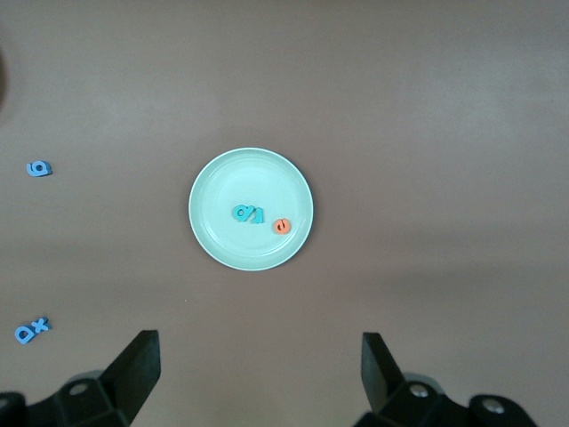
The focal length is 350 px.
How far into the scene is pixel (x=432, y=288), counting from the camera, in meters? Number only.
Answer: 0.593
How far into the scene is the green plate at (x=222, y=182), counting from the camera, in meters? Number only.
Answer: 0.559
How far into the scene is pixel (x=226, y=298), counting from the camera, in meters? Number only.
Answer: 0.600
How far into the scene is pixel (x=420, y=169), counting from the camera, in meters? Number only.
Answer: 0.560
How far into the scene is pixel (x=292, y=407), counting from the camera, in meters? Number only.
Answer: 0.635
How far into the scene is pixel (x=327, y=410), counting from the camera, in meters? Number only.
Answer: 0.634
